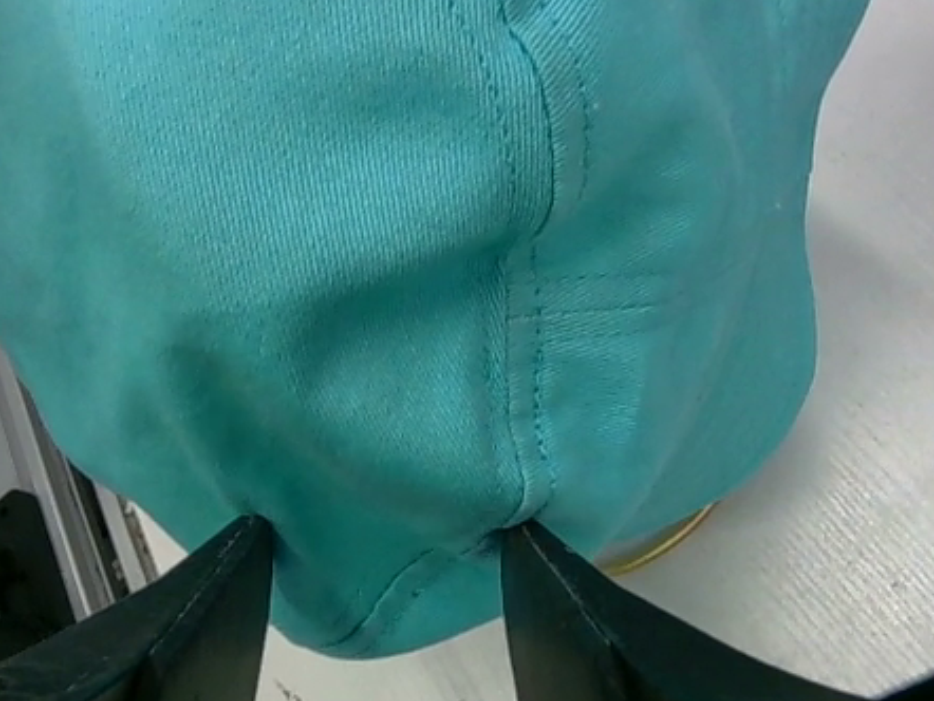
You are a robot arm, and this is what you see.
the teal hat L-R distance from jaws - Right: 0.1 inches.
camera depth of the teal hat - 4.4 inches.
